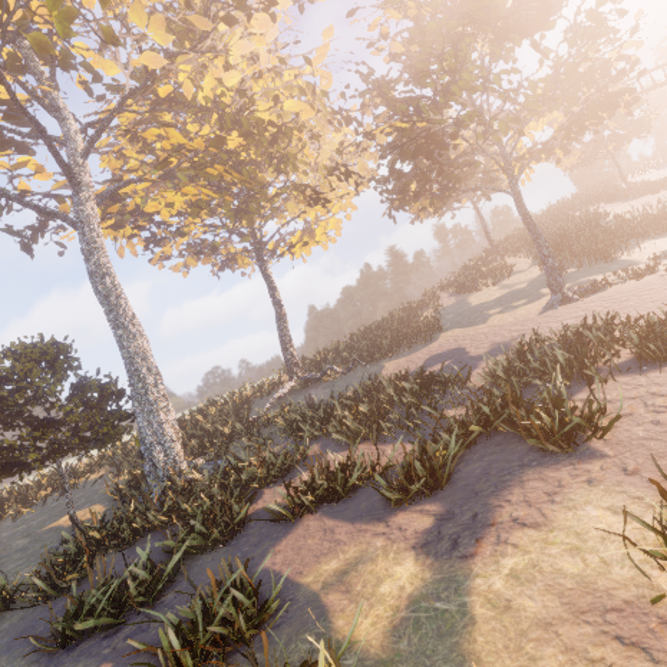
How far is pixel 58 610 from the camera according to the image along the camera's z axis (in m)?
11.7

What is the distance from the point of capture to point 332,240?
3211 centimetres

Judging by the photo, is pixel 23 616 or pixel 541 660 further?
pixel 23 616

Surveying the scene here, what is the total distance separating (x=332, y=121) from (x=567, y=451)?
65.3 feet

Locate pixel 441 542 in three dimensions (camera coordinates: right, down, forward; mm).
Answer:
(1847, 3476, 7850)

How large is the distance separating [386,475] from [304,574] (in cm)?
269

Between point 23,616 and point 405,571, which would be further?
point 23,616

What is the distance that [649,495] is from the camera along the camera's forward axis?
6997 mm

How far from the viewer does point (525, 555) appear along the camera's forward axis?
266 inches

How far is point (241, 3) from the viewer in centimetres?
1786

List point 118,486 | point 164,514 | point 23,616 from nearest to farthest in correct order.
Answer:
point 23,616
point 164,514
point 118,486

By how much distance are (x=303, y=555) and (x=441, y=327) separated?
1902cm

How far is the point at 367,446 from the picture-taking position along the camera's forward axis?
1411 cm

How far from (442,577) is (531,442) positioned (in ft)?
10.9

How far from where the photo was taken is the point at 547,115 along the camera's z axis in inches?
1048

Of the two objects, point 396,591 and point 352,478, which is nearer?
point 396,591

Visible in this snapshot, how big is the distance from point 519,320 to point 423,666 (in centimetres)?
1916

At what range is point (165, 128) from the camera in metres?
20.1

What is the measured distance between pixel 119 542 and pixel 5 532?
8880 mm

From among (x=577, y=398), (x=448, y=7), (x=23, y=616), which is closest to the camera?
(x=577, y=398)

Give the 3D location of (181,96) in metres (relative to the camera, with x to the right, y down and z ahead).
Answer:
(-7.95, -12.63, 24.36)

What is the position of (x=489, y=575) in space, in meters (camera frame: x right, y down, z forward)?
(2.27, 3.44, 6.67)

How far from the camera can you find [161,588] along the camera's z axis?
10.4 meters
